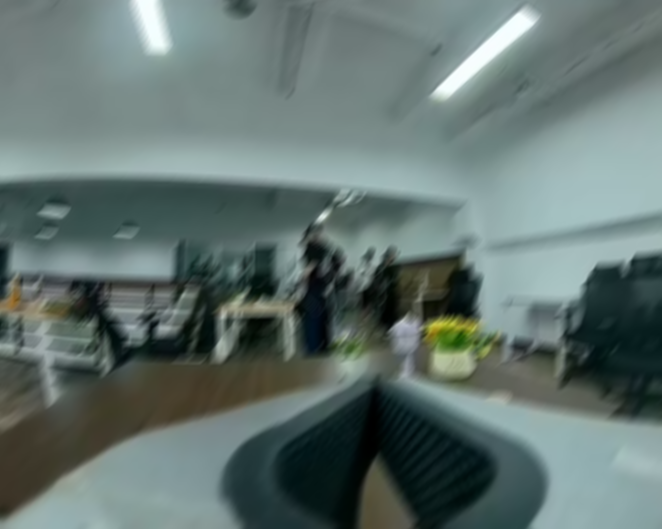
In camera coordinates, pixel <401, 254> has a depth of five hundred sixty-seven centimetres.
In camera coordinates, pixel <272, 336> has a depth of four hundred forty-nine centimetres.
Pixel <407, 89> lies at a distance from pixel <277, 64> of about one hundred sixty centimetres.
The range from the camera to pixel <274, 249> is five hundred twenty-seven centimetres.
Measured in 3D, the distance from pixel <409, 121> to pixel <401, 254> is three hundred two centimetres.
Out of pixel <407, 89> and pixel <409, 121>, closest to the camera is pixel <407, 89>.
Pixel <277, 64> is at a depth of two hundred forty-seven centimetres.
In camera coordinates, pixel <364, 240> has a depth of five hundred sixty-nine centimetres.
